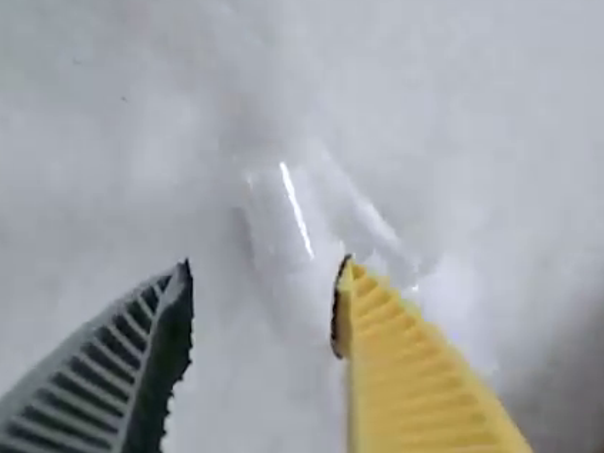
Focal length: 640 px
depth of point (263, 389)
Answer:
Approx. 170 mm
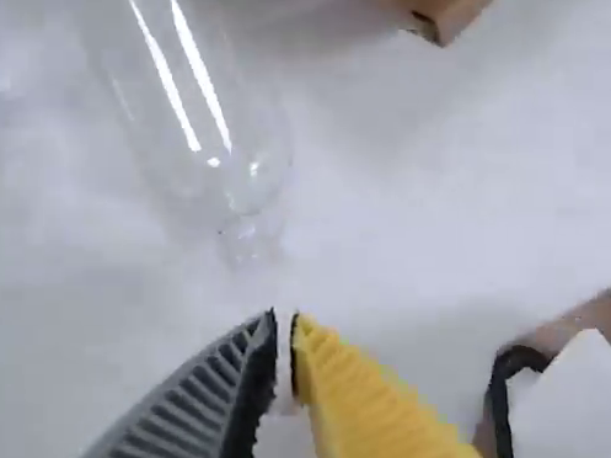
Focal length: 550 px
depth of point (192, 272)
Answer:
Approx. 188 mm
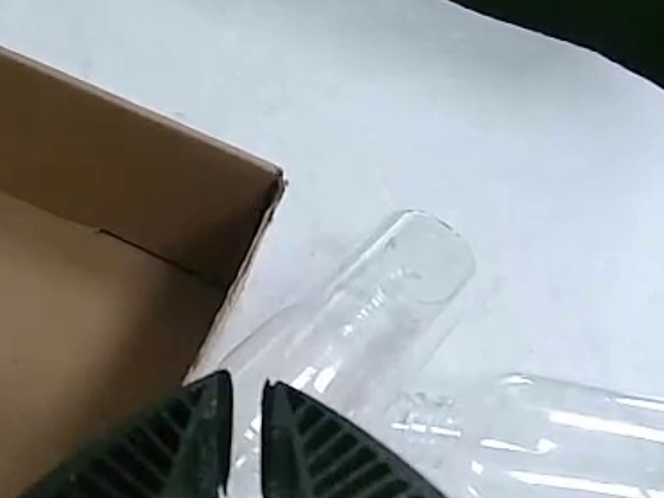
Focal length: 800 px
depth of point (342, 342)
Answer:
Approx. 255 mm
